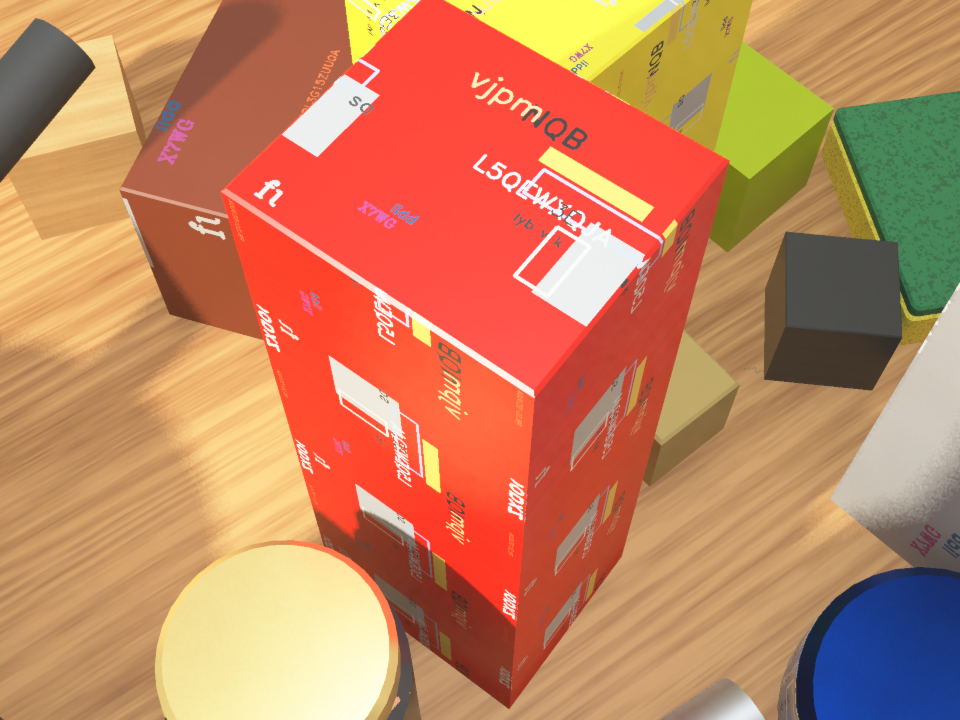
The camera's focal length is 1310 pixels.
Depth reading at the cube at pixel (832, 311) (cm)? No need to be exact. 43
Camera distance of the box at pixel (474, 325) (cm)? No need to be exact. 23
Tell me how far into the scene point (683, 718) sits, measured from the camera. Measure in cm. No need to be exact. 38
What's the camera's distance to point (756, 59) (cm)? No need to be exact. 48
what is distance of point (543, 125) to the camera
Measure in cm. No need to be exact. 25
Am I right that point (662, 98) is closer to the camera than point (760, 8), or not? Yes
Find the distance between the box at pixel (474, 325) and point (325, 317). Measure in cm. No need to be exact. 4
